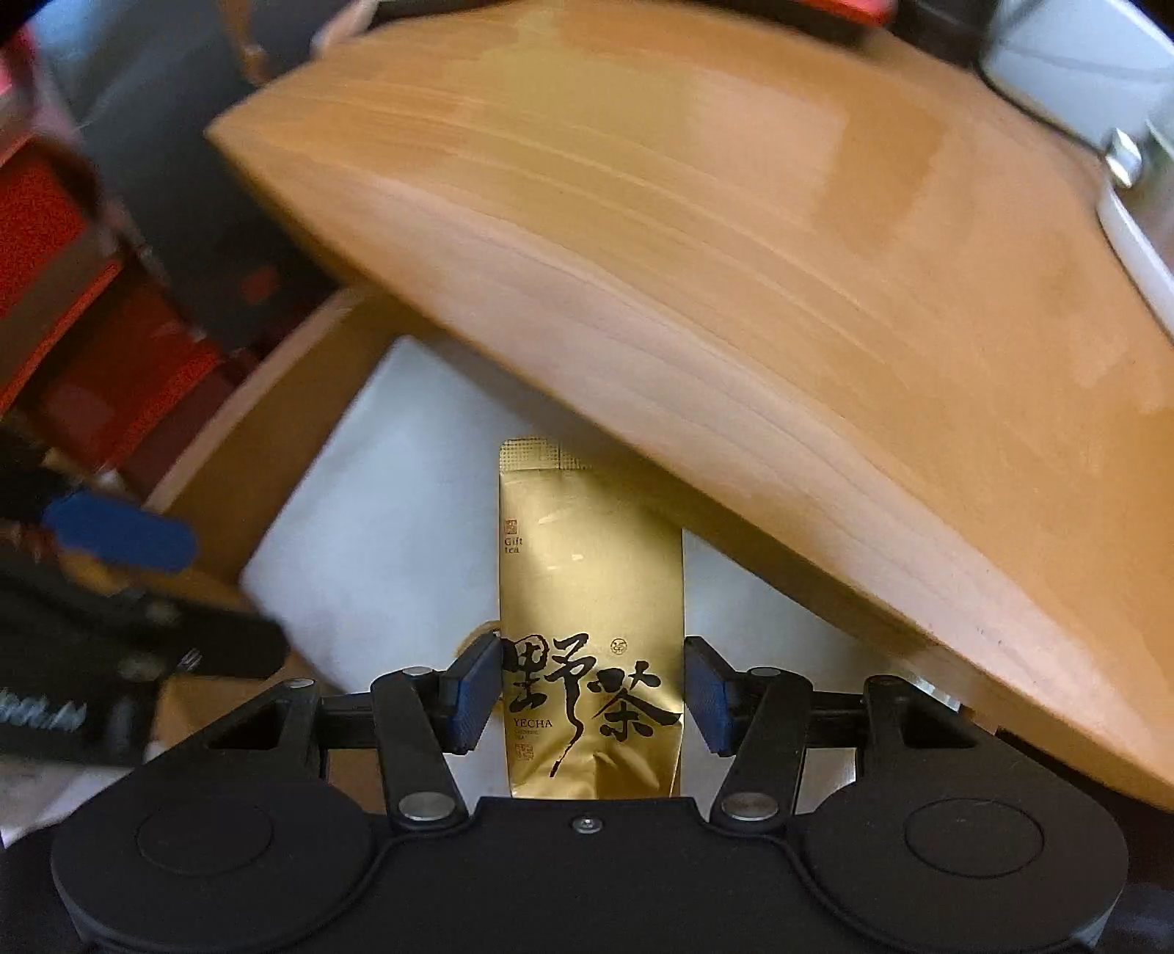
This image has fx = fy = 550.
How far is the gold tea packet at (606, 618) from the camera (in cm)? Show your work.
Actual span ~ 4.4 cm
Edge pixels: (500, 618), (683, 618)
Span in the image = 683 - 500 = 183 px
Depth = focal length * actual span / span in the image = 550 * 4.4 / 183 = 13.2 cm
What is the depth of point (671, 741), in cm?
12.6
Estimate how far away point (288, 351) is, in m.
0.204
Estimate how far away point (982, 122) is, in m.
0.157
